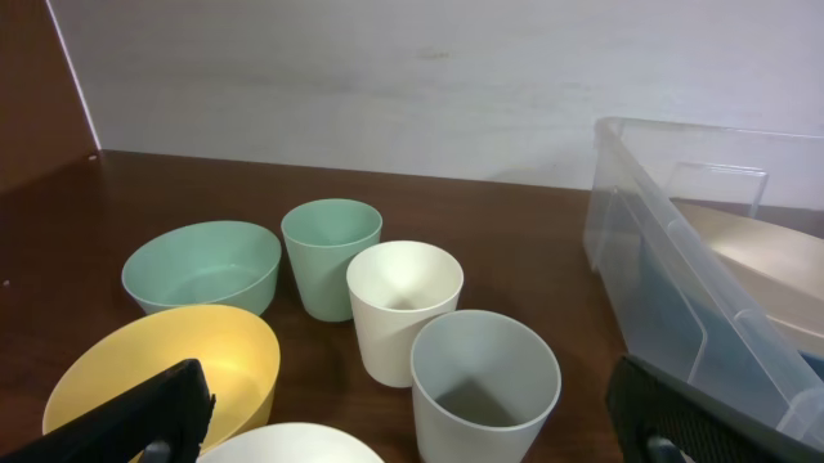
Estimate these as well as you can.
In the frame, are the jaws right or left of the container at [699, 329]? Left.
left or right: which way does the container at [699, 329] go to reach the green cup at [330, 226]? Left.
Picture-wise, is the container at [699, 329] up or down from the green cup? Down.
